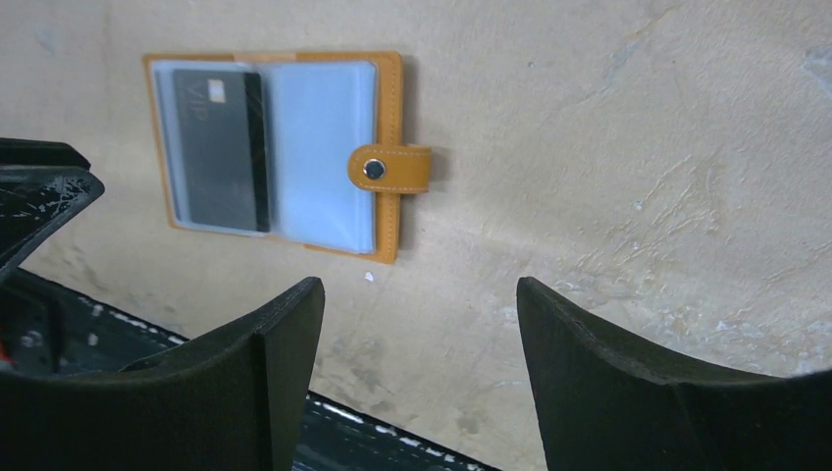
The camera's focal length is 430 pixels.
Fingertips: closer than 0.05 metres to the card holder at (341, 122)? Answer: no
